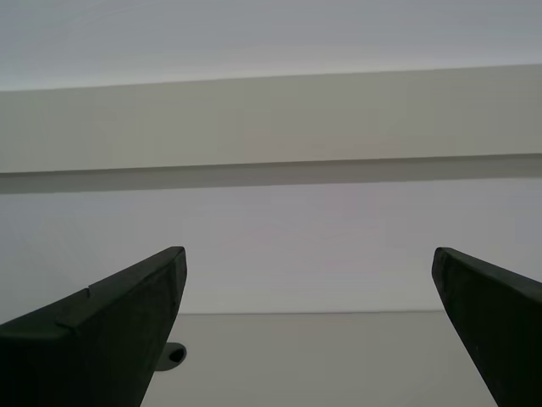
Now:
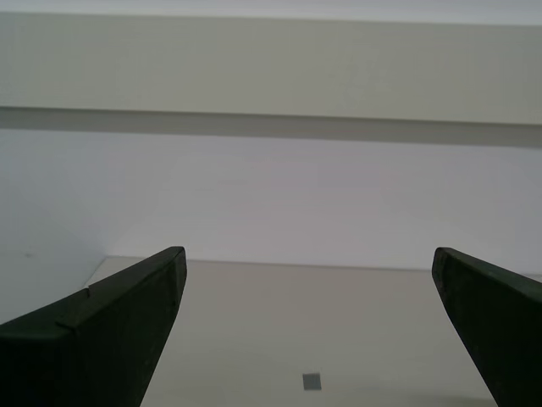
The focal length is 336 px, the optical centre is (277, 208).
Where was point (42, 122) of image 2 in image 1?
[61, 184]
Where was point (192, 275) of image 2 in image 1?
[204, 329]
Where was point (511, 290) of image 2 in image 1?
on the gripper
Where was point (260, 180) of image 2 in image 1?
[268, 226]
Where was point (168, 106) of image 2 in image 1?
[178, 160]
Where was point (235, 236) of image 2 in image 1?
[247, 286]
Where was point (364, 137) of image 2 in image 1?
[366, 178]
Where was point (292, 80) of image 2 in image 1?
[292, 129]
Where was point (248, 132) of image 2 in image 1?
[254, 181]
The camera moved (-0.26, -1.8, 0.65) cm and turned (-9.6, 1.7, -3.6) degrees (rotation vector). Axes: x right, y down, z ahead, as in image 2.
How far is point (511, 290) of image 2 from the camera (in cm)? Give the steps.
Match in image 1: it moves with the camera, so can't triangulate
Estimated depth ≈ 7.5 cm
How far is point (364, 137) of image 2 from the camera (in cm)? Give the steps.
Match in image 1: (366, 178)
Lens distortion: small
Without the rotation = (366, 178) rotated by (9.6, -1.7, 3.6) degrees = (361, 126)
Shift in y = 126 - 137 = -11 px
Pixels from centre = 126 - 208 = -82 px
Depth = (focal length * move down - pixels from centre * move ahead) / shift = (336 * (-1.8) - (-82) * 0.65) / (-11) = (-604.8 - (-53.3)) / (-11) = -551.5 / (-11) = 50.1 cm
